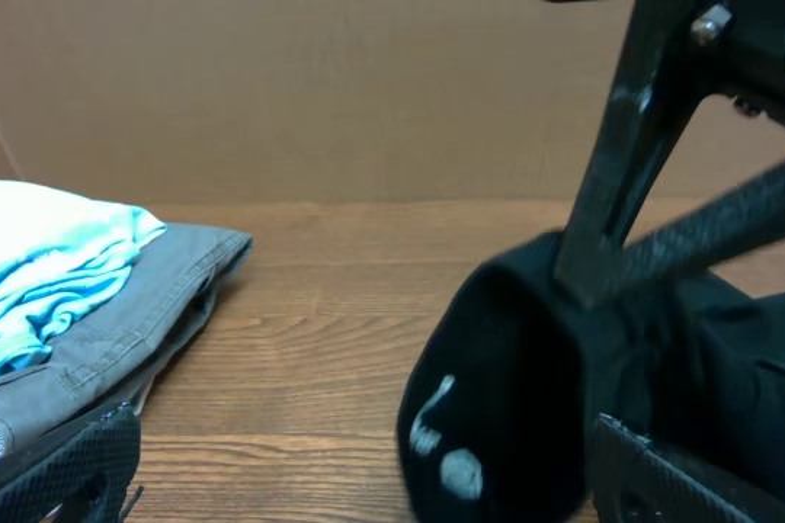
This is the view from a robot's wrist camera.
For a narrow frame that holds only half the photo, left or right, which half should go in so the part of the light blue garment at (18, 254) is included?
left
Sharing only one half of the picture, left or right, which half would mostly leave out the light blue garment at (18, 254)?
right
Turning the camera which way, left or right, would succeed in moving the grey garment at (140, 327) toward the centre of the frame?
left
